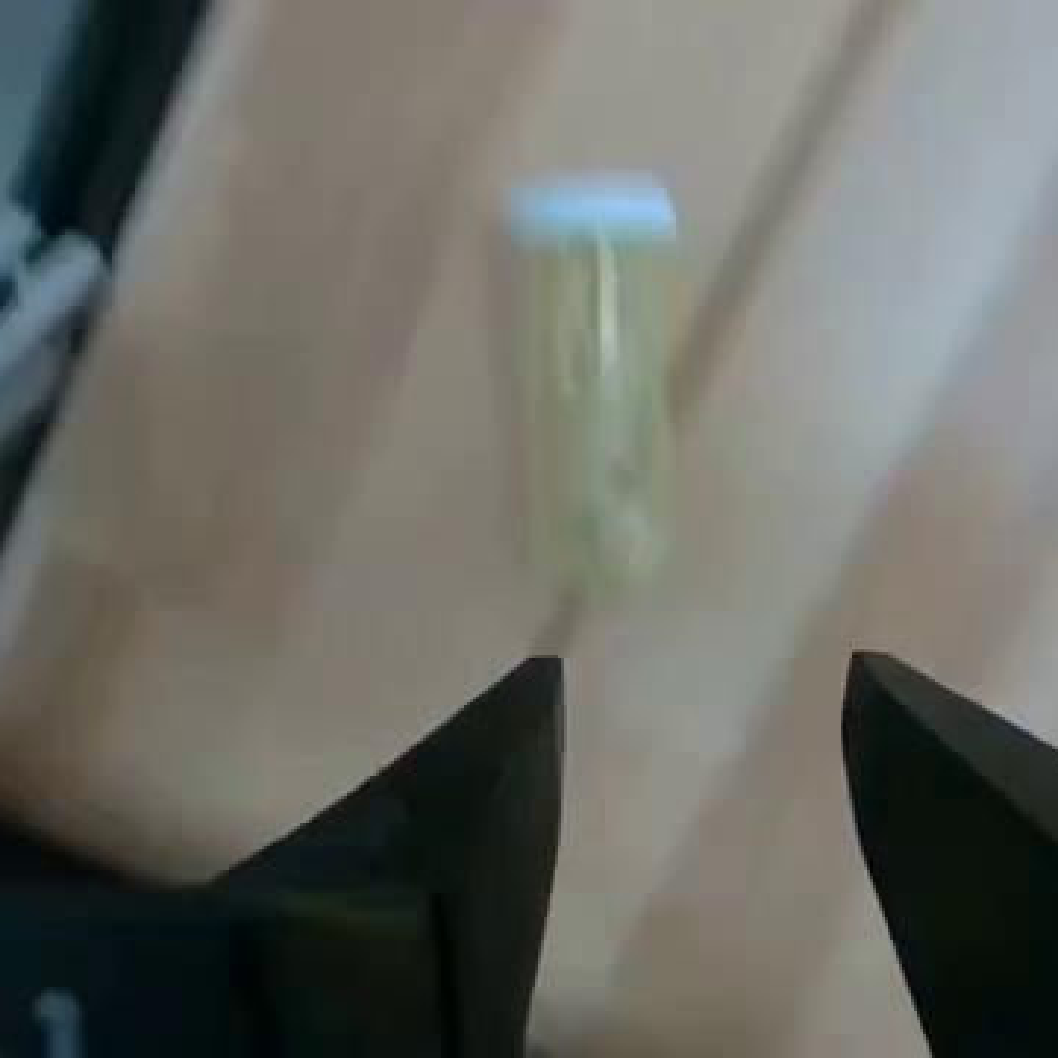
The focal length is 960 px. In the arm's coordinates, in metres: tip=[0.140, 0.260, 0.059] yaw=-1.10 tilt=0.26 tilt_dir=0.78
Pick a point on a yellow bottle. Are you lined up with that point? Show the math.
Yellow bottle: pixel (598, 371)
Where the gripper would land: (699, 590)
Gap right in the picture ≈ -0.018 m
Gap up in the picture ≈ 0.041 m
Picture right, in the arm's axes = (cos(yaw), sin(yaw)) = (cos(-1.10), sin(-1.10)) = (0.454, -0.891)
Picture up, in the arm's axes = (-sin(yaw), cos(yaw)) = (0.891, 0.454)
Move = gap right · picture right + gap up · picture up = -0.018 · (0.454, -0.891) + 0.041 · (0.891, 0.454) = (0.028, 0.035) m
Goal = tip + move = (0.140, 0.260) + (0.028, 0.035) = (0.168, 0.295) m
Length of the move = √(0.028² + 0.035²) = 0.045 m
Lined up (within 0.02 m)? 0.045 ≥ 0.02, so no
